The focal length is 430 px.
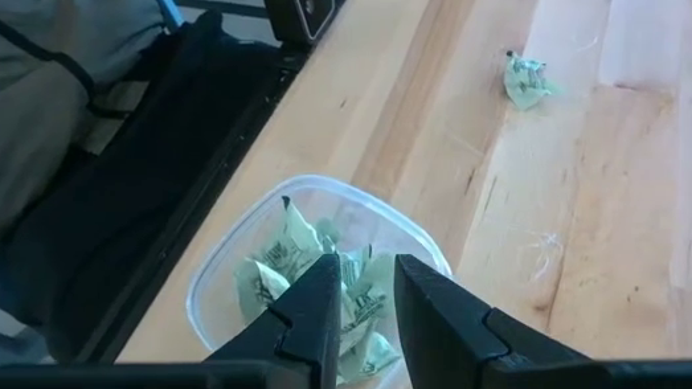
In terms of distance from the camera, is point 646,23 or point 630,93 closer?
point 630,93

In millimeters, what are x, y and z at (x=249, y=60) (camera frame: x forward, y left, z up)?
(572, 128, 178)

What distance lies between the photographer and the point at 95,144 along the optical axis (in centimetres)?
50.9

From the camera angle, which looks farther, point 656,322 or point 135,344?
point 135,344

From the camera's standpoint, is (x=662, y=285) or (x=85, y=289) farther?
(x=85, y=289)

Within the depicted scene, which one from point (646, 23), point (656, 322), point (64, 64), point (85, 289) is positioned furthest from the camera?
point (64, 64)

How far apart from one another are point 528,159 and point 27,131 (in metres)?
0.51

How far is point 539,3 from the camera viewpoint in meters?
0.32

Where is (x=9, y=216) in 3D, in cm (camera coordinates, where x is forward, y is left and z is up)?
(48.7, 39.1, -2.5)

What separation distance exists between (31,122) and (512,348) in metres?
0.56

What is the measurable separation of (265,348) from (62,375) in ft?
0.10

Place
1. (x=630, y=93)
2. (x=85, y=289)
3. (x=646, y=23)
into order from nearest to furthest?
1. (x=630, y=93)
2. (x=646, y=23)
3. (x=85, y=289)

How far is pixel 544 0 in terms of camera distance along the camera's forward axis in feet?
1.04

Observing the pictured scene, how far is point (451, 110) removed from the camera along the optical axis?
0.27 metres

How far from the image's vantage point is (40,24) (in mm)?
483

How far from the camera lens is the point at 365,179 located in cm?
24.9

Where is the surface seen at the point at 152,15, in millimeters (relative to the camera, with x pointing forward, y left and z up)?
(609, 275, 255)

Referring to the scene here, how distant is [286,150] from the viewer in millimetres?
268

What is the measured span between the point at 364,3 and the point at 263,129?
14.0 centimetres

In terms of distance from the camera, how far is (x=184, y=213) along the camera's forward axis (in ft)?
0.83

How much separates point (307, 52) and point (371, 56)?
0.150ft

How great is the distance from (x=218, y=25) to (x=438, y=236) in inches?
21.49

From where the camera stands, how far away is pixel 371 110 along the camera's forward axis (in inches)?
10.92
